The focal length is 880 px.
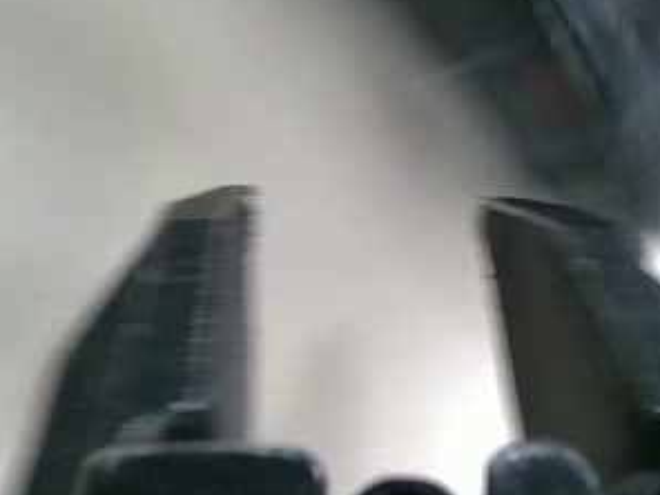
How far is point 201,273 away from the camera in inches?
3.25

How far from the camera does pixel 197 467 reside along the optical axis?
0.195 ft

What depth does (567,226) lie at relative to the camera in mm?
90

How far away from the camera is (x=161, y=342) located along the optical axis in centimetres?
7.3

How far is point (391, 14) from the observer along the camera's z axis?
0.143m

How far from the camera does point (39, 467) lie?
0.065 m

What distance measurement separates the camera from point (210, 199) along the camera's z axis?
4.06 inches

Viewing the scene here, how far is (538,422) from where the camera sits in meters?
0.084
